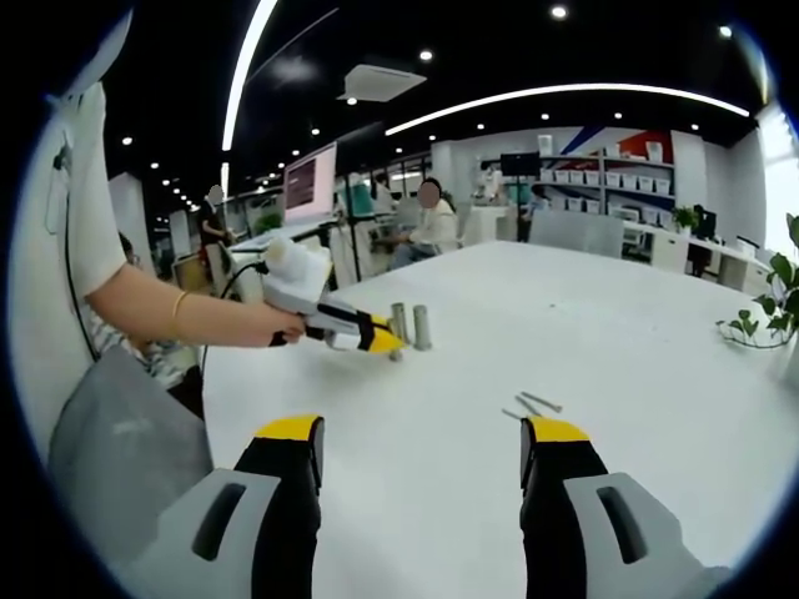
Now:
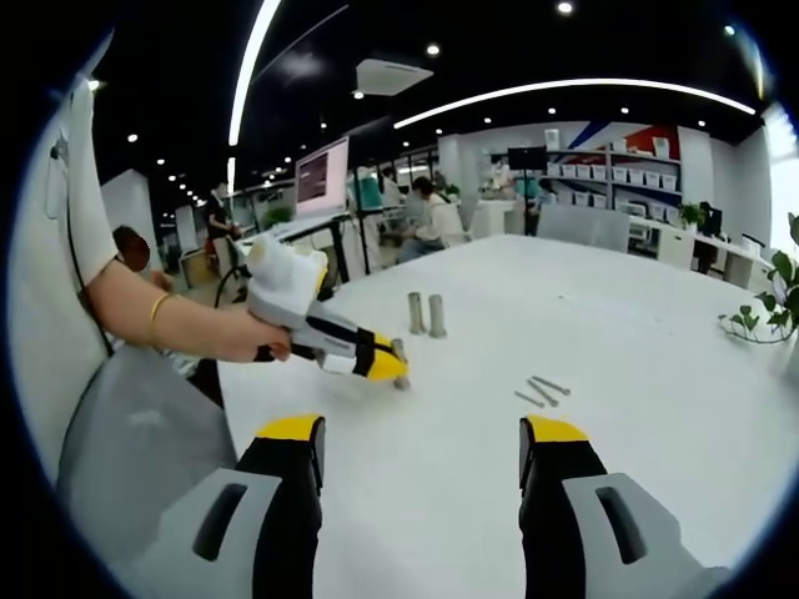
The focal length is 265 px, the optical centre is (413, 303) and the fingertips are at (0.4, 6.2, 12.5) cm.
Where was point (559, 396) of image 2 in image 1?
[549, 412]
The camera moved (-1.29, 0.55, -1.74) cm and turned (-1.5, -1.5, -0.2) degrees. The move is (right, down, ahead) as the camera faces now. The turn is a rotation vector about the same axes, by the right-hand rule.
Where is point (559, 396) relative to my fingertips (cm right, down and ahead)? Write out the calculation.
Same point in image 1: (549, 412)
Lens distortion: too large to triangulate
Depth ≈ 25.3 cm
Right of the camera ≈ 16.5 cm
Down from the camera ≈ 10.4 cm
From the fingertips = (right, down, depth) − fingertips = (16.5, 10.4, 25.3) − (0.4, 6.2, 12.5) = (16.1, 4.2, 12.8) cm
Between the fingers? no
